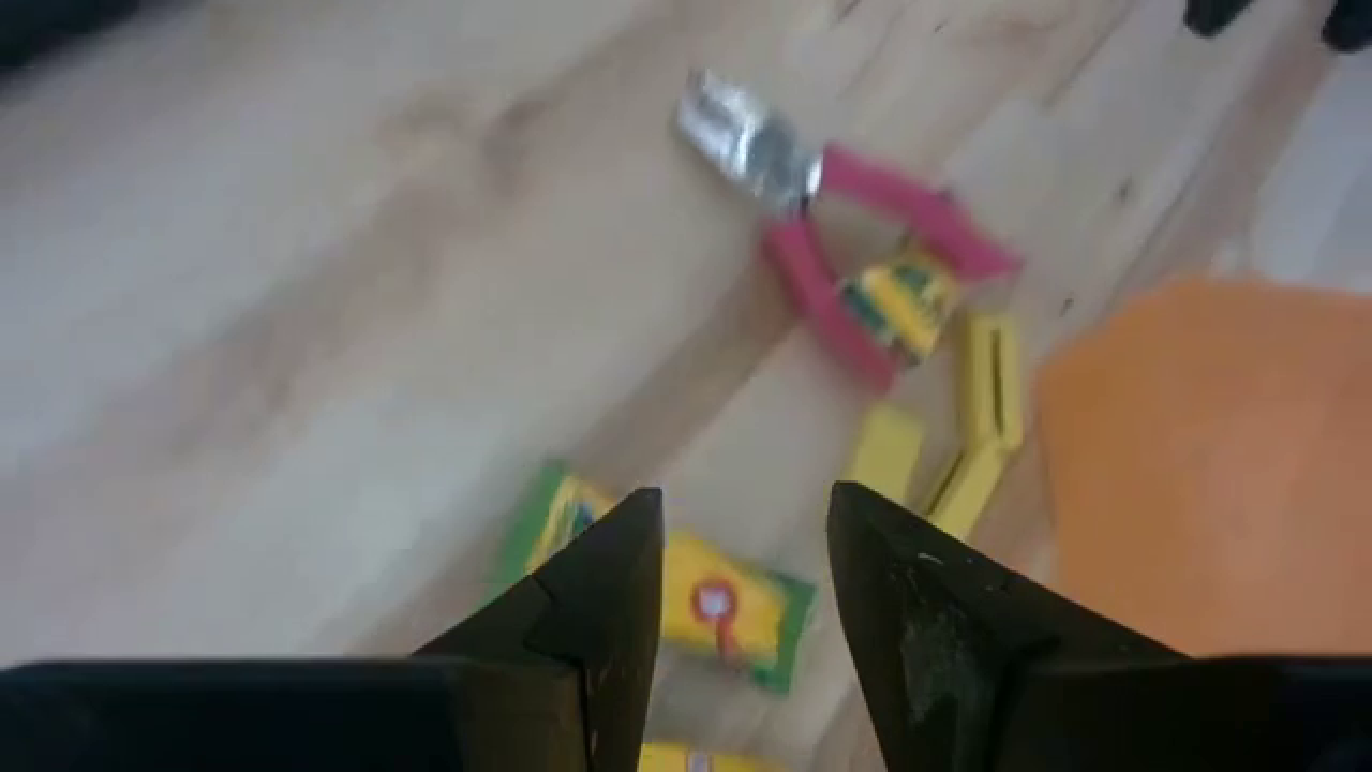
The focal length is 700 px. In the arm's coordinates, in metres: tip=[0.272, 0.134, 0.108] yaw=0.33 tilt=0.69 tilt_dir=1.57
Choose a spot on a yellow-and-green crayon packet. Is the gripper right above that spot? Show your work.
Yellow-and-green crayon packet: at (564, 502)
Going straight down, the gripper lands at: (625, 563)
Gap right in the picture ≈ -0.022 m
Gap up in the picture ≈ 0.017 m
Picture right, in the arm's axes = (cos(yaw), sin(yaw)) = (cos(0.33), sin(0.33)) = (0.946, 0.324)
Picture up, in the arm's axes = (-sin(yaw), cos(yaw)) = (-0.324, 0.946)
Move = gap right · picture right + gap up · picture up = -0.022 · (0.946, 0.324) + 0.017 · (-0.324, 0.946) = (-0.026, 0.009) m
New position = tip + move = (0.272, 0.134) + (-0.026, 0.009) = (0.246, 0.143) m
Length of the move = √((-0.026)² + 0.009²) = 0.028 m
Lined up (within 0.02 m)? 0.028 ≥ 0.02, so no
